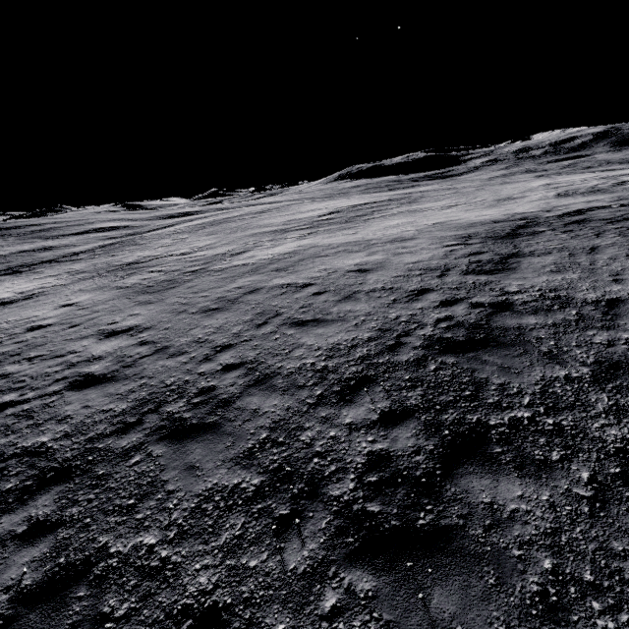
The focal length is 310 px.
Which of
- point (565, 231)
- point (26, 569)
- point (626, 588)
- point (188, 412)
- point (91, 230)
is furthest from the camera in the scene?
point (91, 230)

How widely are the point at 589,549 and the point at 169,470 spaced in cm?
580

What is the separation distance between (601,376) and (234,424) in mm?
6497

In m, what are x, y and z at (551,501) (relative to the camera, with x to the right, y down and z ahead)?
(2.93, 2.31, 3.89)

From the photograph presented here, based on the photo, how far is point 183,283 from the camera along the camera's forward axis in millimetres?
15398

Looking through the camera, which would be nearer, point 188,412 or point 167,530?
point 167,530

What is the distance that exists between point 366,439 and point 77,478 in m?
5.14

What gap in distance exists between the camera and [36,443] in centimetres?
657

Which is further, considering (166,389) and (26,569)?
(166,389)

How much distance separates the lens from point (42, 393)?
8328 mm

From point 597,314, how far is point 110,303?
1765cm

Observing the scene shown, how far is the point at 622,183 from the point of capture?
21109 millimetres

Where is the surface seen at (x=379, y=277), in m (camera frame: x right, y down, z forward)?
(2.25, -1.27, 10.84)

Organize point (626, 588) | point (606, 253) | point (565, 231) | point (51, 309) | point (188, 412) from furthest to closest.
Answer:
point (51, 309) > point (565, 231) > point (606, 253) > point (188, 412) > point (626, 588)

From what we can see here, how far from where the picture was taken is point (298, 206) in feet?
145

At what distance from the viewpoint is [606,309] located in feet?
22.1

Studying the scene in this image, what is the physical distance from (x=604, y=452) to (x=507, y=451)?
118cm

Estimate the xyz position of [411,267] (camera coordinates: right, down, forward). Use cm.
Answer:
(344, -166, 1118)

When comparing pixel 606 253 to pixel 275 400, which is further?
pixel 606 253

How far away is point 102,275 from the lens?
22438 mm

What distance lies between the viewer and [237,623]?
11.3 ft

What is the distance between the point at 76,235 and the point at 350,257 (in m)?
71.1

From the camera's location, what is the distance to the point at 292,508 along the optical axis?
4410 mm
